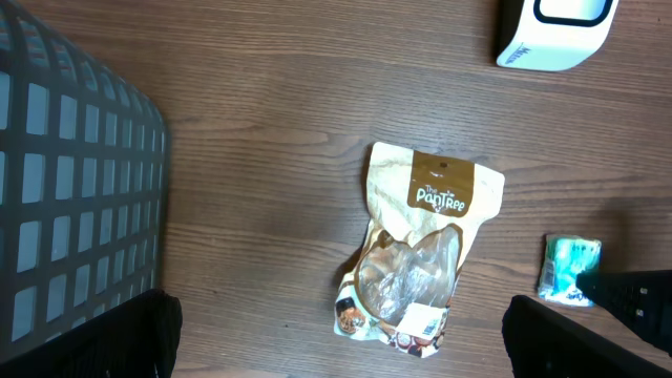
Would packing the barcode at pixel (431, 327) away shrink the tally of items left of the gripper in the camera's view?
no
Rotating the picture 90 degrees counterclockwise, which would sit farther right, the barcode or the packet at pixel (433, 193)?
the barcode
